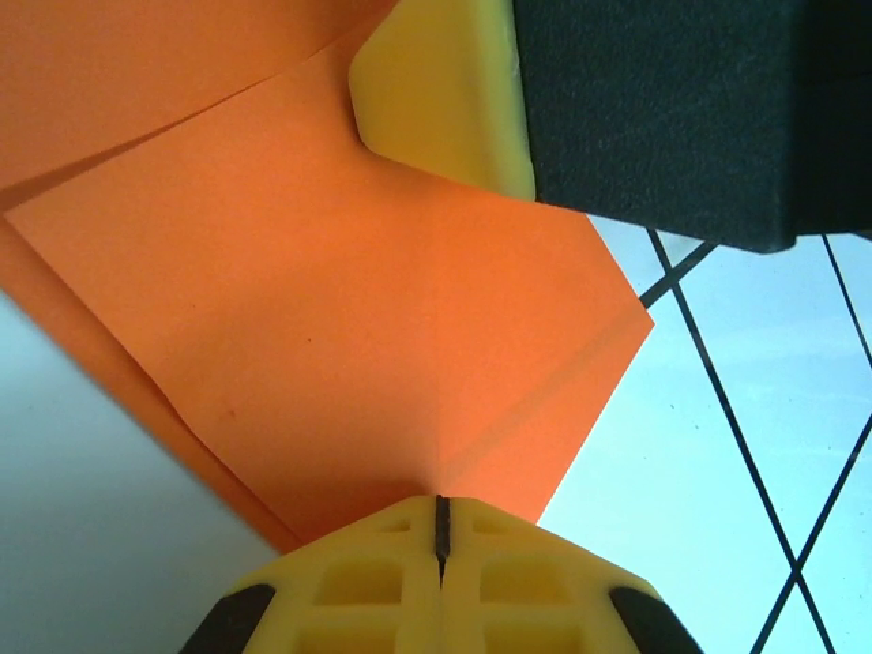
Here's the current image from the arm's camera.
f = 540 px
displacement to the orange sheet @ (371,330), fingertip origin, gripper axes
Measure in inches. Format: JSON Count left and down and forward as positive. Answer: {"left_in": 0.5, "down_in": -1.2, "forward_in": 0.7}
